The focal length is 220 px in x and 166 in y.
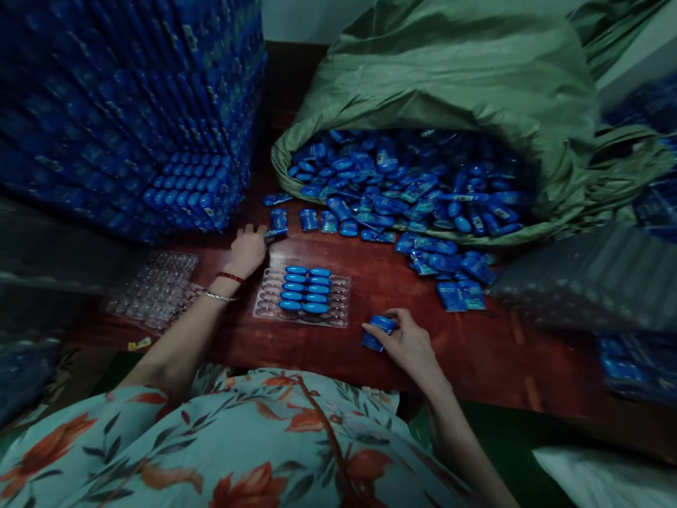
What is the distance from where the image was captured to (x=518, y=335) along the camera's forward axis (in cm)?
47.5

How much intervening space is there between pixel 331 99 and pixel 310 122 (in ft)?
0.45

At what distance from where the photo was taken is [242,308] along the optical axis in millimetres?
392

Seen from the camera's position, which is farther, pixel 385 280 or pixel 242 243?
pixel 385 280

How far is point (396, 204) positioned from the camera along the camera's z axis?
47.2 cm

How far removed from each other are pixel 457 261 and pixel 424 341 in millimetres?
217

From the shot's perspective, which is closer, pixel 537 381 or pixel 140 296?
pixel 140 296

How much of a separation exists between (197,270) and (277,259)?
0.554ft

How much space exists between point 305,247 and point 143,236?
1.044 ft

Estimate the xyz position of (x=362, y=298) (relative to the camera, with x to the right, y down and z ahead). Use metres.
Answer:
(0.040, 0.113, 0.447)

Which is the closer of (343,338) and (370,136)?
(343,338)

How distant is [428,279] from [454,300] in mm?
60

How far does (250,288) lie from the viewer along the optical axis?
1.336 feet

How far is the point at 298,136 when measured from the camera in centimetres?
40.4

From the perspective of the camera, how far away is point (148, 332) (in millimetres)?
325

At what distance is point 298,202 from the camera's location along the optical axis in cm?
51.6

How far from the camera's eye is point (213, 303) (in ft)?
0.98

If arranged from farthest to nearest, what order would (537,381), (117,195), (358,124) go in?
(537,381) → (358,124) → (117,195)

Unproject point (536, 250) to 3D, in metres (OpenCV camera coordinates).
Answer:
(0.349, -0.009, 0.501)

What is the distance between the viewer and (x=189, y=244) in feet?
1.36

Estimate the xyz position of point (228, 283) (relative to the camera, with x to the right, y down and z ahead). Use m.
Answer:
(-0.176, 0.063, 0.328)

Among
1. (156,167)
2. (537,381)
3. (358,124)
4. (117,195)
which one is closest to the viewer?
(117,195)

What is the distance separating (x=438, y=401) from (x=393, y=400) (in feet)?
0.46
